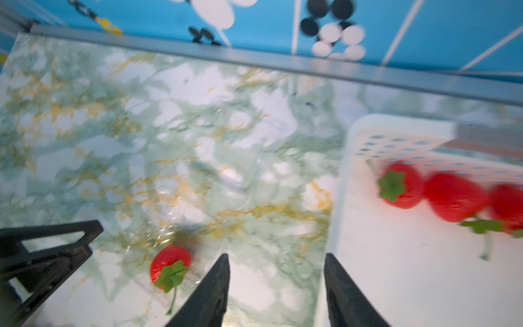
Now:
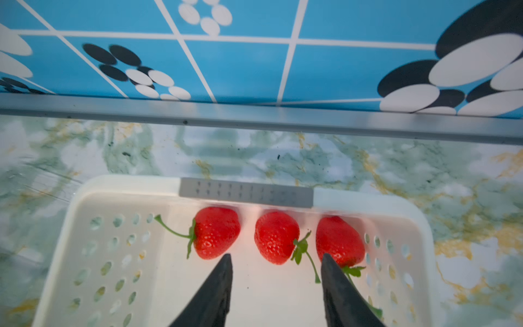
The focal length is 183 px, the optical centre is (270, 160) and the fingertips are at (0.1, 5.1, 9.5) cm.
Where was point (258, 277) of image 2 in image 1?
[432, 235]
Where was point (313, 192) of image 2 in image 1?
out of view
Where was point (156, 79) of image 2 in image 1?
[346, 36]
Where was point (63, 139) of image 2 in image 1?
[252, 85]
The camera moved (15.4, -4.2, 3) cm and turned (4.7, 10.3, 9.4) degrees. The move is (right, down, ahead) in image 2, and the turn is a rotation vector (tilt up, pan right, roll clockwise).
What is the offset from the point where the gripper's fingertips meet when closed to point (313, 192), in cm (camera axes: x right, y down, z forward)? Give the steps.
In image 1: out of view, so can't triangulate
Depth by eye ≈ 10.6 cm
Right of the camera ≈ 2.5 cm
Down from the camera ≈ 1.7 cm
Offset = (right, down, depth) - fingertips = (2.5, 1.7, 10.6) - (0.1, 5.1, 9.5) = (2.4, -3.4, 1.1) cm
Between the fingers? no
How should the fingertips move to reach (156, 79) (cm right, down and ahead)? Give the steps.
In image 1: (346, 36)
Lens distortion: small
Corrected for the turn = (346, 36) rotated by (-4.7, -10.3, -9.4) degrees = (289, 55)
Disparity in x = 289 - 156 = 133 px
Pixels from centre = 289 - 270 = 19 px
Depth = (focal length * move right - pixels from centre * move ahead) / disparity = (183 * 15.4 - 19 * 3) / 133 = (2818.2 - 57) / 133 = 2761.2 / 133 = 20.8 cm
Right of the camera ≈ -13.1 cm
Down from the camera ≈ -8.6 cm
Offset = (right, down, depth) - fingertips = (-13.1, -8.6, 20.8) - (0.1, 5.1, 9.5) = (-13.2, -13.7, 11.3) cm
Between the fingers? no
